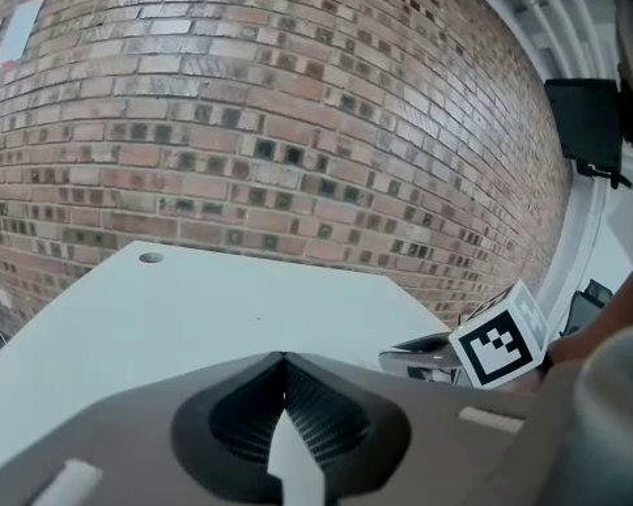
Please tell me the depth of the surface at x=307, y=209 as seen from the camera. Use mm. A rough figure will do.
about 541 millimeters
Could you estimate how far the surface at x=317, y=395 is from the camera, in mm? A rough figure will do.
about 76 millimeters
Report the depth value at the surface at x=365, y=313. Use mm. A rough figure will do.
about 416 millimeters
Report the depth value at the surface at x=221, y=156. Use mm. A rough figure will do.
about 417 millimeters
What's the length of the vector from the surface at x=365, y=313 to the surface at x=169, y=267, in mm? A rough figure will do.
about 431 millimeters
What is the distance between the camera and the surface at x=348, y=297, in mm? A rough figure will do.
about 462 millimeters
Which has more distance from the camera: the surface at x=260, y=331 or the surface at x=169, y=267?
the surface at x=169, y=267
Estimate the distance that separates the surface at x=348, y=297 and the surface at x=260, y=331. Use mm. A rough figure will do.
about 247 millimeters
